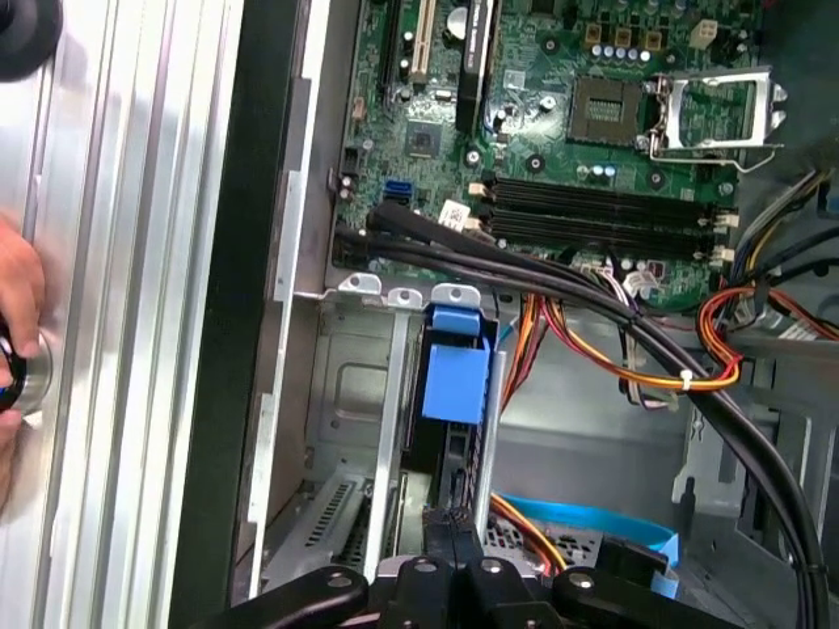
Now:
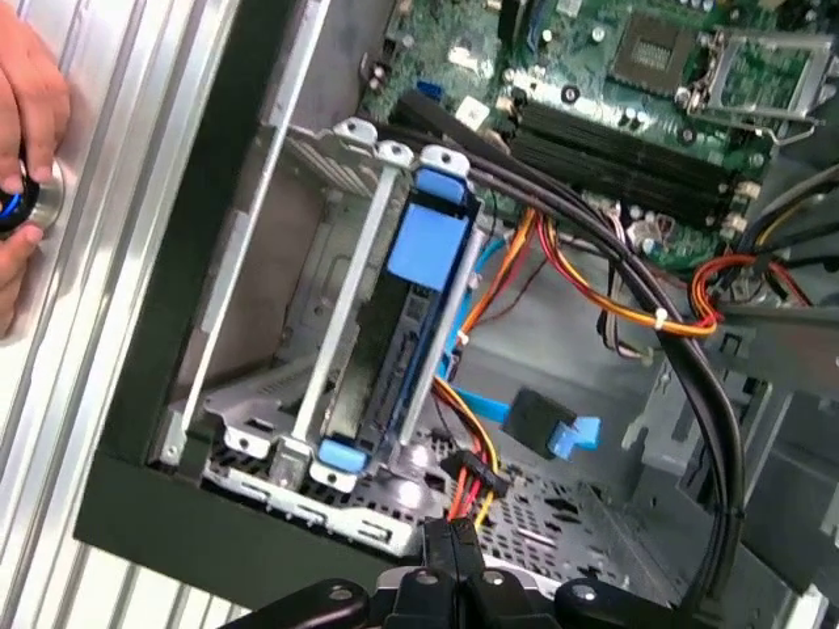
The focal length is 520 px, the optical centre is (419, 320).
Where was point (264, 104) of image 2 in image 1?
[267, 282]
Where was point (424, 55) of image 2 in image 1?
[386, 155]
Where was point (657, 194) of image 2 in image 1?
[641, 241]
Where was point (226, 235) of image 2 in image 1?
[254, 421]
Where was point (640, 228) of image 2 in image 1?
[634, 278]
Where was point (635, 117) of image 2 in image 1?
[602, 172]
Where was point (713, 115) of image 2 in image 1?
[676, 156]
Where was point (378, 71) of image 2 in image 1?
[346, 181]
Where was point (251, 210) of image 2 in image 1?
[274, 389]
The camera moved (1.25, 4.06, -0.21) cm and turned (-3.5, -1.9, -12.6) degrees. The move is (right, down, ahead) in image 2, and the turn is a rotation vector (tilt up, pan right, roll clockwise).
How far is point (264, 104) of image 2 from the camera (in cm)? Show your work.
Same point in image 1: (267, 282)
Lens distortion: small
Without the rotation = (267, 282) rotated by (3.5, 1.9, 12.6) degrees = (300, 220)
Disparity in y = 220 - 104 = 116 px
Pixels from centre = 220 - 320 = -100 px
Depth = (focal length * move down - pixels from centre * move ahead) / disparity = (520 * 4.06 - (-100) * (-0.21)) / 116 = (2111.2 - 21) / 116 = 2090.2 / 116 = 18.0 cm
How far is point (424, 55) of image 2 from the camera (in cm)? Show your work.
Same point in image 1: (386, 155)
Lens distortion: small
Without the rotation = (386, 155) rotated by (3.5, 1.9, 12.6) degrees = (444, 118)
Disparity in y = 118 - 55 = 63 px
Pixels from centre = 118 - 320 = -202 px
Depth = (focal length * move down - pixels from centre * move ahead) / disparity = (520 * 4.06 - (-202) * (-0.21)) / 63 = (2111.2 - 42.42) / 63 = 2068.78 / 63 = 32.8 cm
